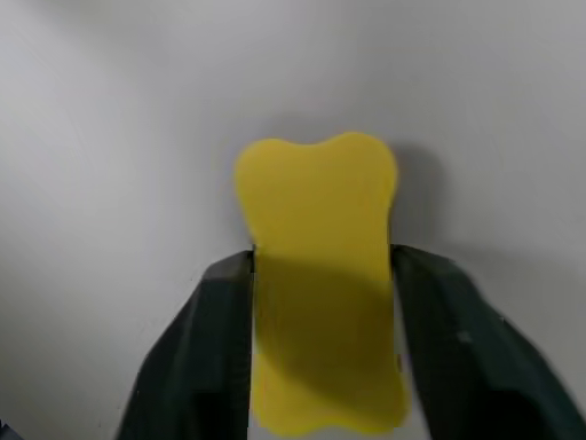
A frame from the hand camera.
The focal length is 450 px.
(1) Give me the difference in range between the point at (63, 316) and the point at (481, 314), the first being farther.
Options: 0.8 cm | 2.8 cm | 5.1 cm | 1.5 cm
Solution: 5.1 cm
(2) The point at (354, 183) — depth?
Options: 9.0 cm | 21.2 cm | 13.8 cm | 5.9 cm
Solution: 9.0 cm
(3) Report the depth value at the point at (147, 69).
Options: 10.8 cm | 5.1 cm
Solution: 10.8 cm
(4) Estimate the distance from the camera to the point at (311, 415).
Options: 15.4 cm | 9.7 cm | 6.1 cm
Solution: 9.7 cm
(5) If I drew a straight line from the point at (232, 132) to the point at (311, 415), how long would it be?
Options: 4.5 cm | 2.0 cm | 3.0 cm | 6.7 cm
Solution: 6.7 cm
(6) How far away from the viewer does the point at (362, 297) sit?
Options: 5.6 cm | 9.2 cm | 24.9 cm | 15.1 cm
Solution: 9.2 cm
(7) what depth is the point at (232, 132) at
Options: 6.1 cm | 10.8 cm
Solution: 10.8 cm
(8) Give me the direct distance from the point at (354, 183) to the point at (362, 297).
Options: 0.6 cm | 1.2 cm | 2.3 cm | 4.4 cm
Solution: 2.3 cm
